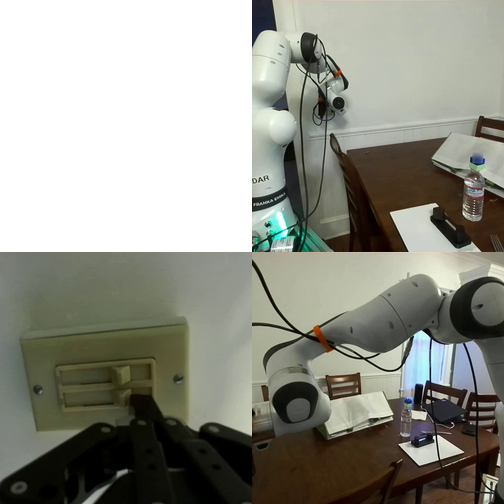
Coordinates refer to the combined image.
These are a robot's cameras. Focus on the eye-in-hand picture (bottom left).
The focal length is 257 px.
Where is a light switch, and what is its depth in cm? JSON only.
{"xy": [105, 377], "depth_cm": 17.3}
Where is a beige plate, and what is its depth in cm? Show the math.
Position in the image: (80, 348)
Edge pixels: (27, 379), (189, 369)
Size in pixels = √((189 − 27)² + (379 − 369)²) = 162 px
True size ≈ 11.0 cm
Distance = focal length × true size ÷ size in pixels = 257 × 11.0 ÷ 162 = 17.5 cm
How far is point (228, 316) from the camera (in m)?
0.198
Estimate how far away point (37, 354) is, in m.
0.175
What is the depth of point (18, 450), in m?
0.249
